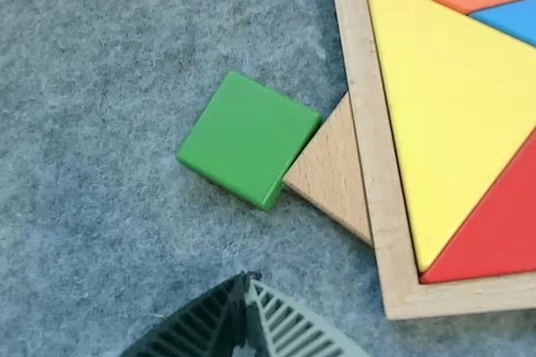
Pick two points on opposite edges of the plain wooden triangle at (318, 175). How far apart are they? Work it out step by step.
Actual size: about 2.4 cm
Edges: (283, 181), (360, 169)
Size in the image = sqrt((360 - 283)^2 + (181 - 169)^2) = 78 px
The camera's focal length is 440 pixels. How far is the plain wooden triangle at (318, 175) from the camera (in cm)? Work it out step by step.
Distance from the camera = focal length * actual size / size in the image = 440 * 2.4 / 78 = 13.5 cm
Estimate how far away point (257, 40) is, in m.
0.163
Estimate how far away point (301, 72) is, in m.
0.156
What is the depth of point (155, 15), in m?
0.177
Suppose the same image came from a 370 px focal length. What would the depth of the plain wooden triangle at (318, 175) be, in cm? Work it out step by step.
Distance from the camera = focal length * actual size / size in the image = 370 * 2.4 / 78 = 11.4 cm
